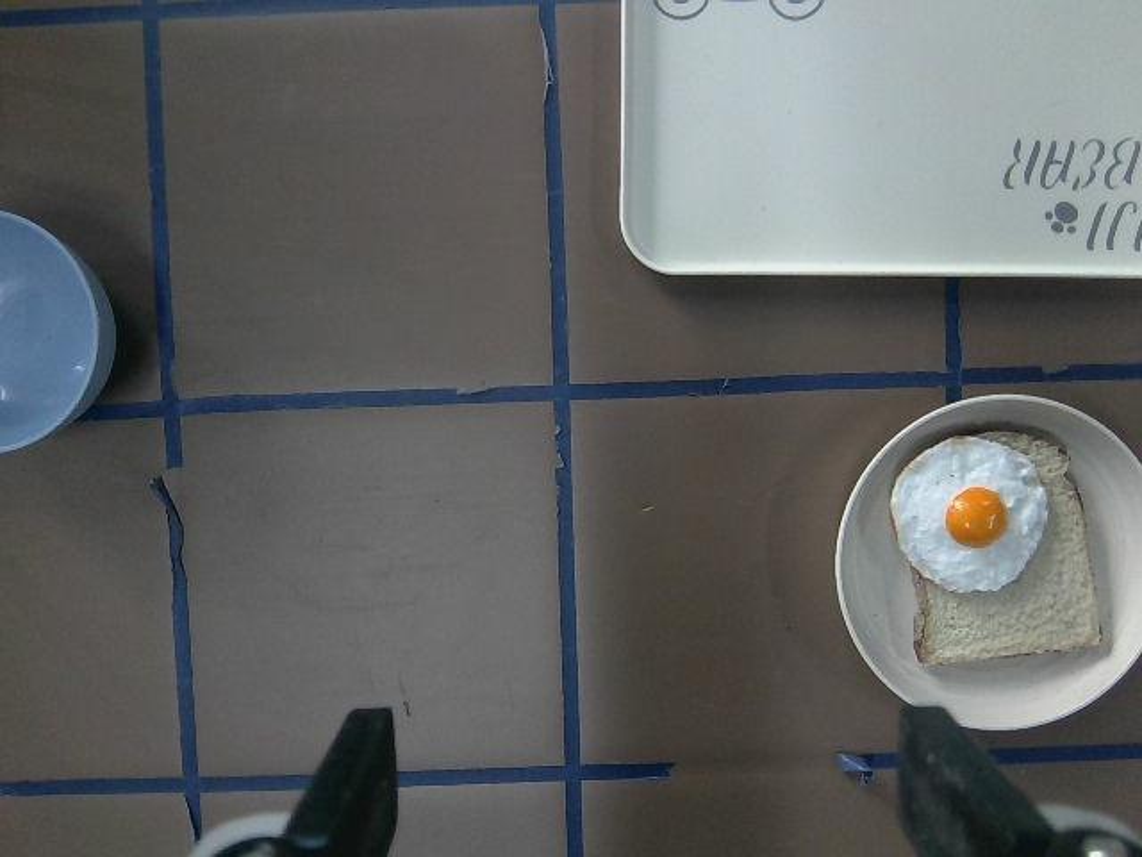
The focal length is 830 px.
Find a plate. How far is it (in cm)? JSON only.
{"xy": [1021, 691], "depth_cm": 50.3}
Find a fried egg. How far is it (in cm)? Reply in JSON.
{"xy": [969, 500], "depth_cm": 47.8}
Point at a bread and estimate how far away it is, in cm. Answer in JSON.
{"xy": [1044, 611], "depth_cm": 49.5}
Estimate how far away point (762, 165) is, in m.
0.50
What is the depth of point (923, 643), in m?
0.50
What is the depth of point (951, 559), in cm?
48.5
